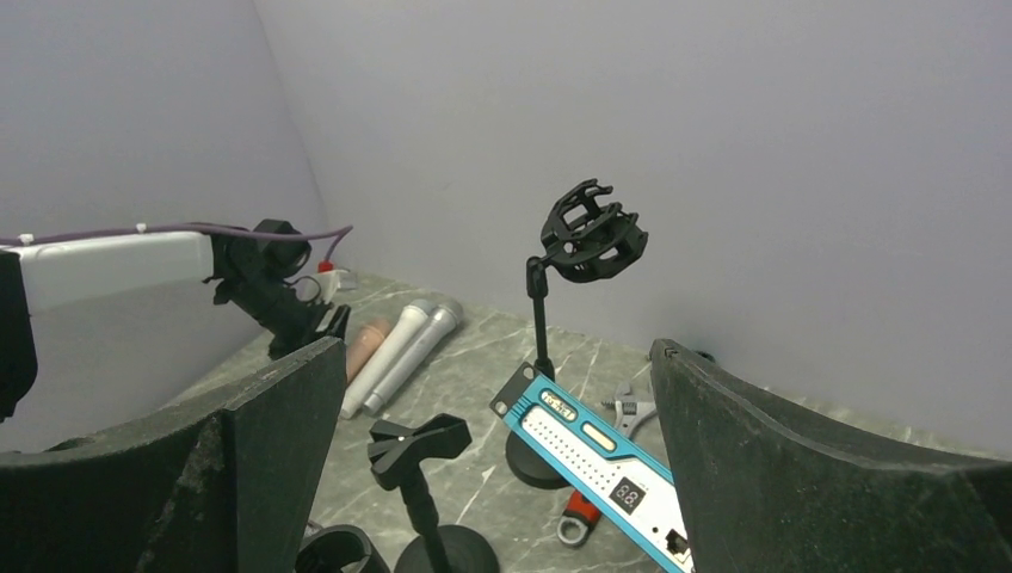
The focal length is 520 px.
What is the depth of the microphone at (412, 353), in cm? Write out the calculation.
True size ≈ 22.3 cm
Edges: (364, 407), (459, 304)
Size in the image = sqrt((459 - 364)^2 + (407 - 304)^2) = 140 px
Depth = focal length * true size / size in the image = 520 * 22.3 / 140 = 82.8 cm
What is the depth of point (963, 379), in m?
0.570
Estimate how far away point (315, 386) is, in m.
0.128
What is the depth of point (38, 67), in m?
0.607
